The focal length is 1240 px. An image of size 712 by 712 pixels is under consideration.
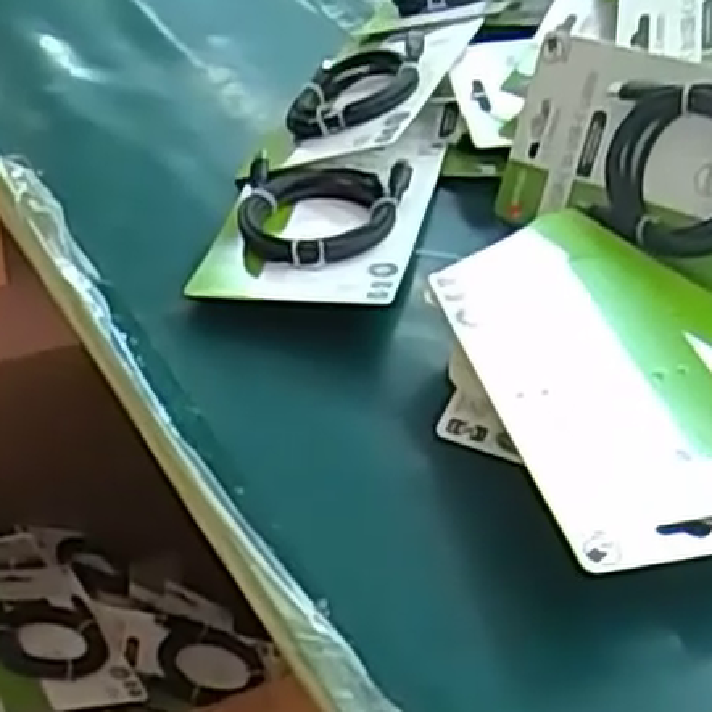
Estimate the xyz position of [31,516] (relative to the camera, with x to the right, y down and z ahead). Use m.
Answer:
(-0.257, 0.127, 0.973)

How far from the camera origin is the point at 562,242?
601 mm

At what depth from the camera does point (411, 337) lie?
57.9 centimetres

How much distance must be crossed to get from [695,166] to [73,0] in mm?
478

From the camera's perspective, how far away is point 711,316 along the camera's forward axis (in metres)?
0.569

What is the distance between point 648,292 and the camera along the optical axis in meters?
0.578

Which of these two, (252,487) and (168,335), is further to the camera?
(168,335)

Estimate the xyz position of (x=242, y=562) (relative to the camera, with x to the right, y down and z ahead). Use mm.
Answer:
(-44, 80, 473)

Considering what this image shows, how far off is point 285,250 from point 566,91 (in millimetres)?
176

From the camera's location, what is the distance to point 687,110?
0.598 metres

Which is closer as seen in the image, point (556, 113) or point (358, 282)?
point (358, 282)

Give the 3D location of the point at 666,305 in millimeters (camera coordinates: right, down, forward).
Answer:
(143, -23, 572)

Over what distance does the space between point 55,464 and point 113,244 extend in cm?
34.7

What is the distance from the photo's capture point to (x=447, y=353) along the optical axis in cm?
57.5

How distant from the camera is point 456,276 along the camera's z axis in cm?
57.9

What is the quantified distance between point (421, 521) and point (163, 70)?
38.7 cm

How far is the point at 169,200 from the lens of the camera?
65.9cm

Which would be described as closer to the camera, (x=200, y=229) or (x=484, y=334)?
(x=484, y=334)

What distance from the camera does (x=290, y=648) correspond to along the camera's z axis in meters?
0.450

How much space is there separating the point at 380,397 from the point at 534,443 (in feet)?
0.281

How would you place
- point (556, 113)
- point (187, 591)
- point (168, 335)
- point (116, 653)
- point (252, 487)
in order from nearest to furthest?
point (252, 487)
point (168, 335)
point (556, 113)
point (116, 653)
point (187, 591)

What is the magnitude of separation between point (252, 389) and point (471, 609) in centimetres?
14.5

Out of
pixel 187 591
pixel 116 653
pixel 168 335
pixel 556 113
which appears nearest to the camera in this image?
pixel 168 335
